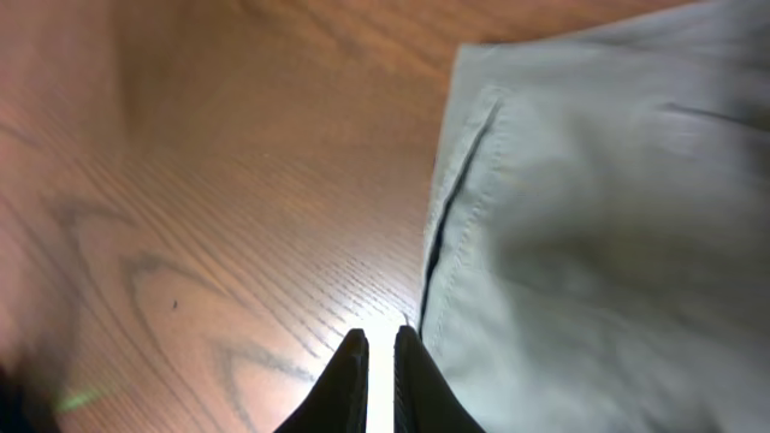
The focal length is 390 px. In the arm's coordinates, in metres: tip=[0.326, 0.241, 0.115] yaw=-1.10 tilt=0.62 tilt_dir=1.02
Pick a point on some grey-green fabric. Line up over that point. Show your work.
Grey-green fabric: at (594, 325)
Where the gripper would land: (464, 298)
Offset right in the image ≈ 0.063 m
Offset up in the image ≈ -0.010 m
Image right, in the arm's axes = (cos(yaw), sin(yaw)) = (cos(-1.10), sin(-1.10)) = (0.454, -0.891)
Image up, in the arm's axes = (-sin(yaw), cos(yaw)) = (0.891, 0.454)
Move = offset right × image right + offset up × image up = 0.063 × (0.454, -0.891) + (-0.010) × (0.891, 0.454) = (0.020, -0.061) m
New position = tip + move = (0.326, 0.241) + (0.020, -0.061) = (0.346, 0.180) m
Distance to move = √(0.020² + (-0.061)²) = 0.064 m
Lined up already (within 0.02 m)? 0.064 ≥ 0.02, so no
